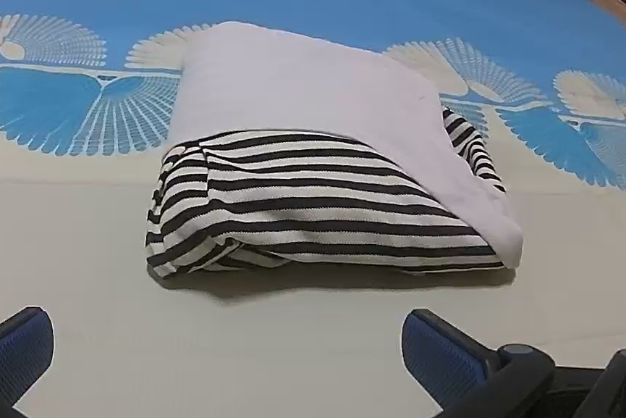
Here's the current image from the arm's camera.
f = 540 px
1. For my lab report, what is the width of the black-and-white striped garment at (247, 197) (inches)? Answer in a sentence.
A grasp on the black-and-white striped garment at (247, 197) requires a jaw opening of about 3.7 in.
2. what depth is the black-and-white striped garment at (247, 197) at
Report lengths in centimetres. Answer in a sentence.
The black-and-white striped garment at (247, 197) appears at a camera distance of 35.5 cm.
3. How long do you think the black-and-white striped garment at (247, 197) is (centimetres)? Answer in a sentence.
Physically, the black-and-white striped garment at (247, 197) is about 21.1 cm in length.
